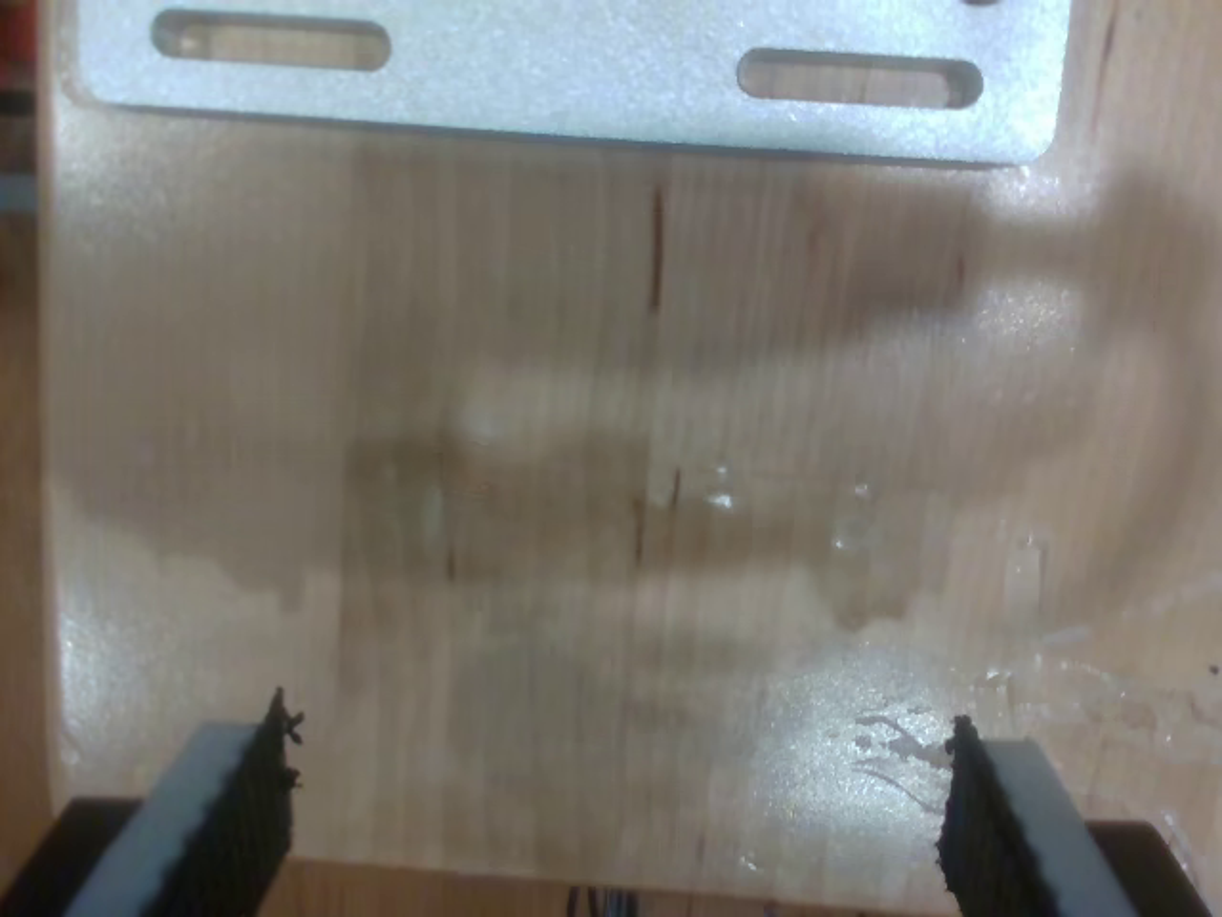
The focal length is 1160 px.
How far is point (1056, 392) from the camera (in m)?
0.177
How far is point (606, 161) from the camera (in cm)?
17.2
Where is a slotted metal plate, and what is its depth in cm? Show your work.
Location: (575, 79)
Opposite edges: (77, 83), (1060, 83)
Span in the image = 1060 - 77 = 983 px
Actual span ≈ 13.9 cm
Distance = focal length * actual span / span in the image = 1160 * 13.9 / 983 = 16.4 cm
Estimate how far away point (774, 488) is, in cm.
18.2
